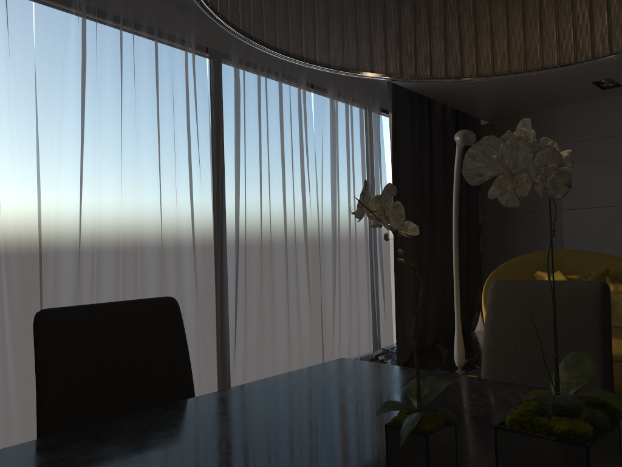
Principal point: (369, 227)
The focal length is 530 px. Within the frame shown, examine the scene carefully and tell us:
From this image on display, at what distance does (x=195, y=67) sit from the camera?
3.57m

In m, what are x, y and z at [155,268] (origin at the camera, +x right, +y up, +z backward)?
(-1.29, -0.24, -3.22)

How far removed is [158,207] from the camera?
3.23 m

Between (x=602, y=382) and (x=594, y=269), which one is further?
(x=594, y=269)

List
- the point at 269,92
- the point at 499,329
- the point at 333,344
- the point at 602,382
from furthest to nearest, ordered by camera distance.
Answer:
the point at 333,344
the point at 269,92
the point at 499,329
the point at 602,382

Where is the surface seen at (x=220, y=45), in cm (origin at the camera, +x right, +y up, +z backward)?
(-105, 127, -374)

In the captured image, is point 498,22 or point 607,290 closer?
point 498,22

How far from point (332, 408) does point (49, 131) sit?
247cm

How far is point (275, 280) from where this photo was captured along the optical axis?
162 inches

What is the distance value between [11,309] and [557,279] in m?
3.46

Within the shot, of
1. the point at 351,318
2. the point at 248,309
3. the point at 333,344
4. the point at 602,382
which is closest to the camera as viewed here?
the point at 602,382

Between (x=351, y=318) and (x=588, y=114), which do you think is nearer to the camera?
(x=351, y=318)

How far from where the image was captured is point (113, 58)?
3059 millimetres

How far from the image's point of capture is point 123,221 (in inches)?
123

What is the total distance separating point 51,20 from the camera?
2809 millimetres

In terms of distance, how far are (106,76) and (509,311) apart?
2.65 metres

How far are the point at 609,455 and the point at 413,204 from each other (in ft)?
14.6

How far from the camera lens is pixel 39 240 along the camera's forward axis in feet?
8.89

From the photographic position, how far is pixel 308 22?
0.79 meters

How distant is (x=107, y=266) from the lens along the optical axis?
9.85ft

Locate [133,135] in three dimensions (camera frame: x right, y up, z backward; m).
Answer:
(-1.39, 0.54, -3.15)

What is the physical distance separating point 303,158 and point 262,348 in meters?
1.53

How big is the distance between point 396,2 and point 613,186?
205 inches
